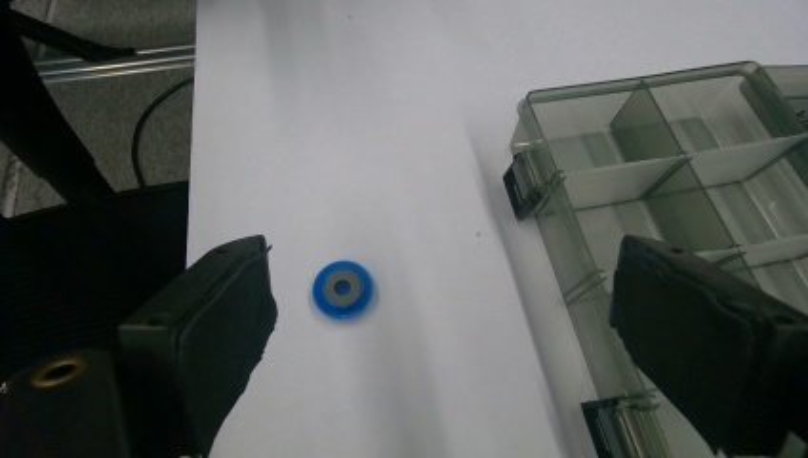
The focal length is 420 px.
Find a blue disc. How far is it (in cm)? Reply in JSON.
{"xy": [343, 281], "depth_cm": 20.1}
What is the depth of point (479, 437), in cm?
17.9
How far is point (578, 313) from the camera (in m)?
0.19
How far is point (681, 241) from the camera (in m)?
0.20
